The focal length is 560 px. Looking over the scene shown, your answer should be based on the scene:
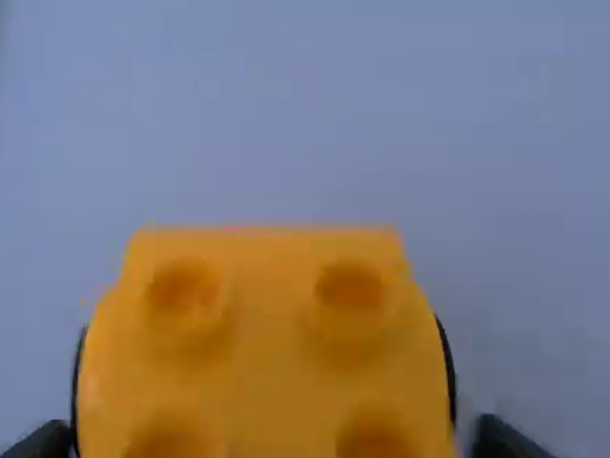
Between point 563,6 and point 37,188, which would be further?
point 563,6

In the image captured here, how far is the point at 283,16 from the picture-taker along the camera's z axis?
0.496 ft

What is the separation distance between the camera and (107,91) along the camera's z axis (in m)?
0.138

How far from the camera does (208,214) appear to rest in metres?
0.127

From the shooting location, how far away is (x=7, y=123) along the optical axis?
0.433ft

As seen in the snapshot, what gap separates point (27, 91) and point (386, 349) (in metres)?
0.111

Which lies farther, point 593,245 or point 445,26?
point 445,26

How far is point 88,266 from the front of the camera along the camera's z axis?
0.395 ft

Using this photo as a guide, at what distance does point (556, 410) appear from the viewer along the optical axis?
11.6 centimetres

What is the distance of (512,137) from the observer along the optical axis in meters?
0.141

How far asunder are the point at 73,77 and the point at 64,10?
0.073ft

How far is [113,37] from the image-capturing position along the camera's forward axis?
0.473 ft

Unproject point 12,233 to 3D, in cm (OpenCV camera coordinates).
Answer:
(-6.6, 0.1, 12.1)

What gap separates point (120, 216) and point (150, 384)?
62 mm

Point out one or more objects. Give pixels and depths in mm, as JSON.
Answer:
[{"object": "yellow taxi", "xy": [265, 373], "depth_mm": 73}]

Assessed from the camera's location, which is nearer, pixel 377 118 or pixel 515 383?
pixel 515 383

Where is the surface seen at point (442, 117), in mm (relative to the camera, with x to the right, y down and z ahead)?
(34, -28, 142)

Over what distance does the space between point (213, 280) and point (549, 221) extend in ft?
0.291
